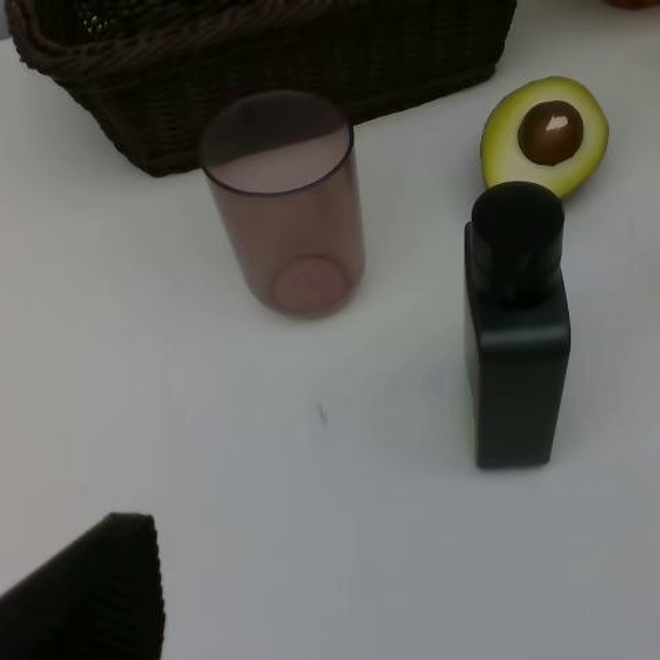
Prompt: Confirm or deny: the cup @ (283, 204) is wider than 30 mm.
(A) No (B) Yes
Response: B

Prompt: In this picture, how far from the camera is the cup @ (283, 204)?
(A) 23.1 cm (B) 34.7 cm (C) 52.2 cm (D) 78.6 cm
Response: B

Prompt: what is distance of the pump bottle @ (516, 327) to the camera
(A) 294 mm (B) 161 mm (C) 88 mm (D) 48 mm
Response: A

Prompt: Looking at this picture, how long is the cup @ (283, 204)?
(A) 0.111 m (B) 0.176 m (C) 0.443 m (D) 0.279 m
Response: A

